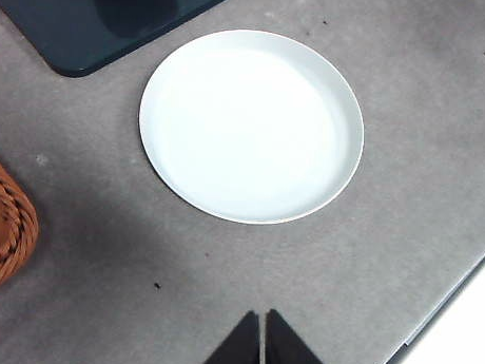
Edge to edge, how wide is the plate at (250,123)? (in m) Roughly 0.189 m
